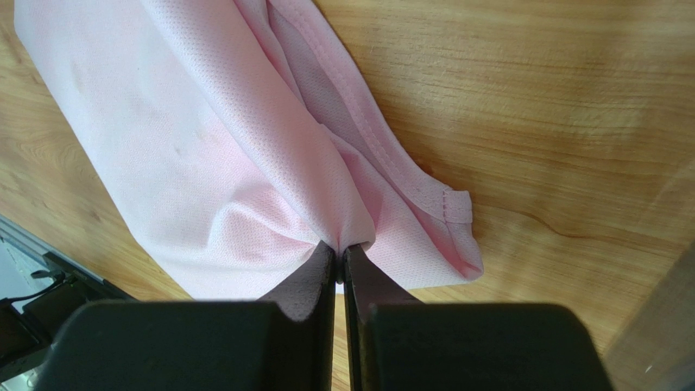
Between the point at x=283, y=139 and the point at x=27, y=214, the one that lies farther from the camera is the point at x=27, y=214.
In the comparison between the point at x=149, y=74 and the point at x=511, y=84, the closer to the camera is the point at x=511, y=84.
The point at x=519, y=161 is at a depth of 13 cm.
The estimated depth of the point at x=188, y=29 from the camera is 15 cm.
The camera sees the point at x=445, y=25 at a depth of 13 cm.
